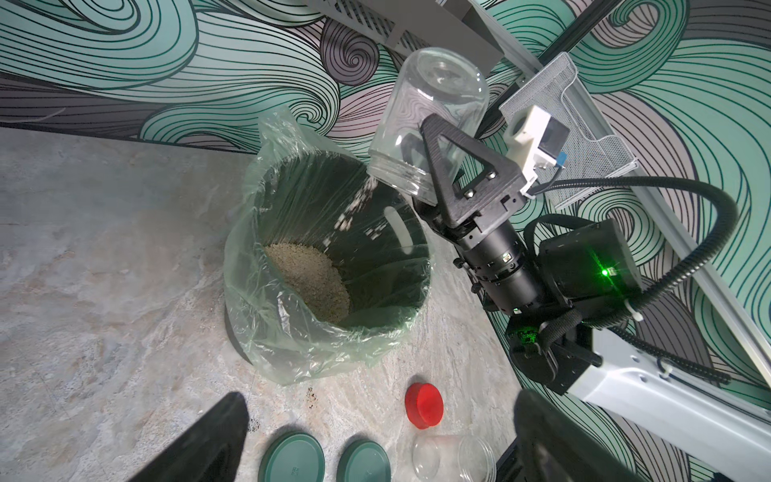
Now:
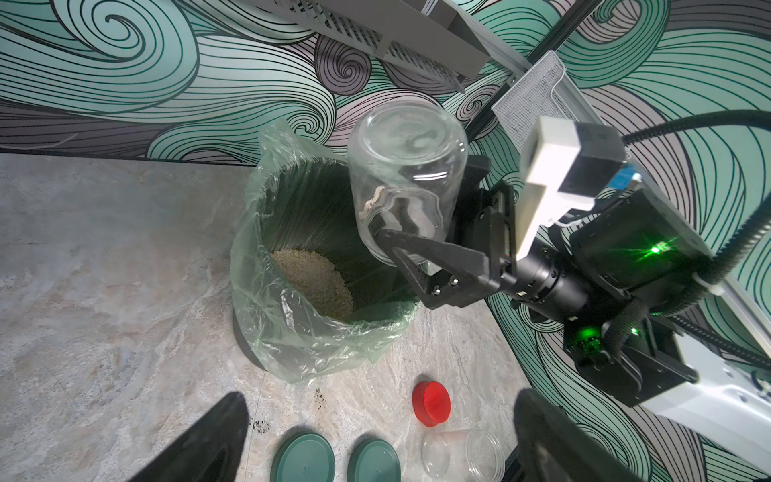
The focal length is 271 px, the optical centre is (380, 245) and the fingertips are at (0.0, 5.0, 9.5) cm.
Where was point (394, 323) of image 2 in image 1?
[395, 331]
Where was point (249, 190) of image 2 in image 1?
[248, 182]
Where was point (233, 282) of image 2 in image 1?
[227, 279]
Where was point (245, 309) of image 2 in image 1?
[238, 308]
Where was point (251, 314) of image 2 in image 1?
[244, 313]
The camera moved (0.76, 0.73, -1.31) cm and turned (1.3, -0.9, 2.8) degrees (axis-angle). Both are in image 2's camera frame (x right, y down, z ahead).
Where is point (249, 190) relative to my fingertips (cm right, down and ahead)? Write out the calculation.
In image 1: (248, 182)
Lens distortion: small
With the camera's turn undone = (248, 182) rotated by (-1.3, 0.9, -2.8) degrees = (251, 195)
Disparity in y = 195 − 190 = 5 px, too small to triangulate
Depth by eye ≈ 26.1 cm
Right of the camera ≈ -12.6 cm
Down from the camera ≈ -5.0 cm
From the fingertips = (right, down, depth) − fingertips = (-12.6, -5.0, 26.1) − (0.0, 5.0, 9.5) = (-12.6, -10.0, 16.6) cm
Would closing now pinch that exact spot? no
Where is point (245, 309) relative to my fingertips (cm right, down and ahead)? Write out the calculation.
In image 1: (238, 308)
Lens distortion: small
With the camera's turn undone = (238, 308) rotated by (-1.3, 0.9, -2.8) degrees = (246, 321)
Disparity in y = 321 − 309 = 12 px
Pixels from centre = 321 − 245 = 76 px
Depth = (focal length × move down − pixels from centre × move ahead) / disparity = (271 × 0.73 − 76 × (-1.31)) / 12 = (197.83 − (-99.56)) / 12 = 297.39 / 12 = 24.8 cm
Right of the camera ≈ -12.4 cm
Down from the camera ≈ 5.4 cm
From the fingertips = (right, down, depth) − fingertips = (-12.4, 5.4, 24.8) − (0.0, 5.0, 9.5) = (-12.4, 0.4, 15.3) cm
Would closing now pinch that exact spot? no
